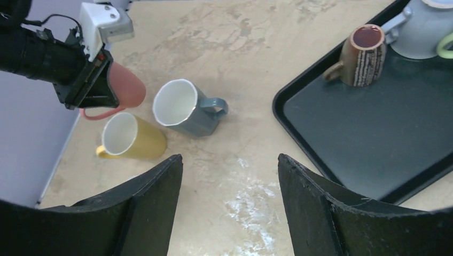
Quick one: tapping the brown lettered mug located at (357, 69) to move it nearer the pink mug located at (126, 84). right or left side, as seen in the image?
=> right
Which side of the frame should the arm head for if it wants to touch the brown lettered mug located at (357, 69): left or right?
=> right
If objects were handed over in order from the top of the image to the bottom, which of the yellow mug located at (137, 137) or the brown lettered mug located at (357, 69) would be handed over last?
=> the yellow mug
